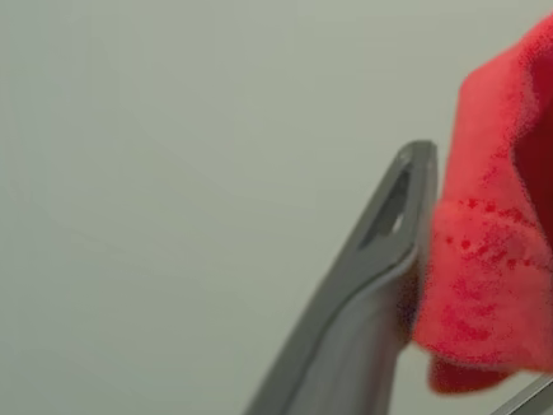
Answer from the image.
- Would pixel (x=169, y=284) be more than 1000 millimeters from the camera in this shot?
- nope
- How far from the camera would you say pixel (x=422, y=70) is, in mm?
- Approximately 593 millimeters.
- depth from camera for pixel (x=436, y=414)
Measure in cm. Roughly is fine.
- About 71 centimeters.
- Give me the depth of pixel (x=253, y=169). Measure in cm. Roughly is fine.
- Maybe 58 centimeters.
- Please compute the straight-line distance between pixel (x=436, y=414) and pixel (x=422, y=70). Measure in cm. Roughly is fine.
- I'd say 40 centimeters.
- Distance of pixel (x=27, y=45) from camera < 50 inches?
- yep
